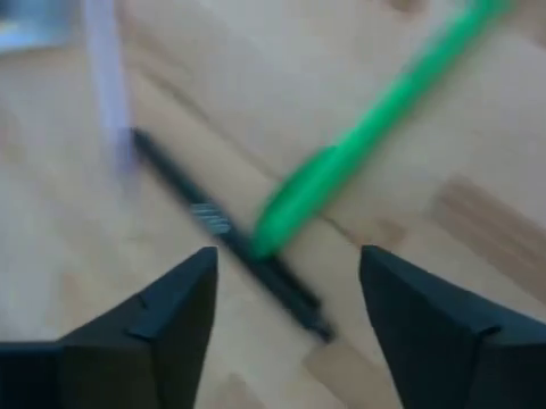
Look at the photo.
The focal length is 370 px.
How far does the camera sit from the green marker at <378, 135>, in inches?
5.4 inches
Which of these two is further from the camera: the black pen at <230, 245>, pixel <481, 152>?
The black pen at <230, 245>
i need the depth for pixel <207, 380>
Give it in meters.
0.186 meters
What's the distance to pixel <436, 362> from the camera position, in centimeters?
7.1 centimeters
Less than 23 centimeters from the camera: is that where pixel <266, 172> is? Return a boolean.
True
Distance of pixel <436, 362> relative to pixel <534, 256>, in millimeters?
71 millimeters
